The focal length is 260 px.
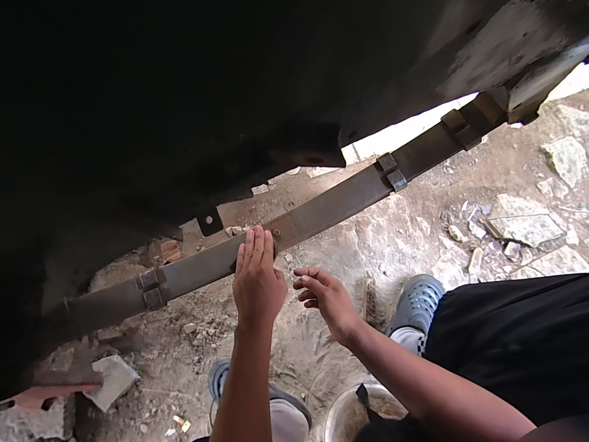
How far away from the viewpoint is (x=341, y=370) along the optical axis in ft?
2.170

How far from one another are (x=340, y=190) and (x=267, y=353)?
325 mm

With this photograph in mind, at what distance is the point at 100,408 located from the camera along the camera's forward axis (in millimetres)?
638

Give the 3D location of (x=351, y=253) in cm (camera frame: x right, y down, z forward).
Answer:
(16.3, 9.3, 73.4)

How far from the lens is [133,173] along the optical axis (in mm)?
325

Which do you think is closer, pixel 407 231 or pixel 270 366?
pixel 270 366

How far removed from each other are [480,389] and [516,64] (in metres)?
0.388

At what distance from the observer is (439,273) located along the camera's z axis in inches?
28.00

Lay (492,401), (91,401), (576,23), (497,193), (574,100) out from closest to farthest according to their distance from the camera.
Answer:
(576,23) → (492,401) → (91,401) → (497,193) → (574,100)

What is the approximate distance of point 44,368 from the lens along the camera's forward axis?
674 mm

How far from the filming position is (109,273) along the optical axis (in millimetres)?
739

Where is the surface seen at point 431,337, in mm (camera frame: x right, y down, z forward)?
(271, 229, 506)

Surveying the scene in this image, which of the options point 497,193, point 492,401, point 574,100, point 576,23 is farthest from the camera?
point 574,100

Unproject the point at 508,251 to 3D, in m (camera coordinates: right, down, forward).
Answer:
(0.626, 0.089, 0.752)

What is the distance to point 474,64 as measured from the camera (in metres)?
0.214

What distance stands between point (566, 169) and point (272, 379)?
1072mm

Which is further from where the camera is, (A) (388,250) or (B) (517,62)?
(A) (388,250)

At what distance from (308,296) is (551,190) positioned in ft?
2.794

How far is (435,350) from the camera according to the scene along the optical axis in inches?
19.16

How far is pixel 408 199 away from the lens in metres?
0.804

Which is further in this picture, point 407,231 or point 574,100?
point 574,100

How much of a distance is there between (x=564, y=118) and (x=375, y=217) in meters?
0.717

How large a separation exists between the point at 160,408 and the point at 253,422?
1.660ft
